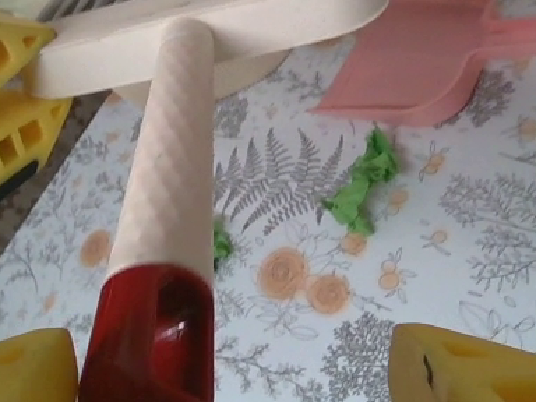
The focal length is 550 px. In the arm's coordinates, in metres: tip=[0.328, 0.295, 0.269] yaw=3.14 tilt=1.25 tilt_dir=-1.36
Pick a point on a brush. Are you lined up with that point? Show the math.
Brush: at (222, 20)
Spot straight below the gripper: below the picture
Error right in the picture ≈ -0.012 m
Error up in the picture ≈ 0.130 m
Picture right, in the arm's axes = (cos(yaw), sin(yaw)) = (cos(3.14), sin(3.14)) = (-1.000, 0.002)
Picture up, in the arm's axes = (-sin(yaw), cos(yaw)) = (-0.002, -1.000)
Move = error right × picture right + error up × picture up = -0.012 × (-1.000, 0.002) + 0.130 × (-0.002, -1.000) = (0.012, -0.130) m
New position = tip + move = (0.328, 0.295) + (0.012, -0.130) = (0.340, 0.165) m
Length of the move = √(0.012² + (-0.130)²) = 0.131 m
Lined up (within 0.02 m)? 0.131 ≥ 0.02, so no
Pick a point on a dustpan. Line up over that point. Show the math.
Dustpan: at (418, 62)
Spot straight below the gripper: below the picture
Error right in the picture ≈ 0.034 m
Error up in the picture ≈ 0.304 m
Picture right, in the arm's axes = (cos(yaw), sin(yaw)) = (cos(3.14), sin(3.14)) = (-1.000, 0.002)
Picture up, in the arm's axes = (-sin(yaw), cos(yaw)) = (-0.002, -1.000)
Move = error right × picture right + error up × picture up = 0.034 × (-1.000, 0.002) + 0.304 × (-0.002, -1.000) = (-0.035, -0.304) m
New position = tip + move = (0.328, 0.295) + (-0.035, -0.304) = (0.293, -0.009) m
Length of the move = √((-0.035)² + (-0.304)²) = 0.306 m
Already lined up (within 0.02 m)? 0.306 ≥ 0.02, so no
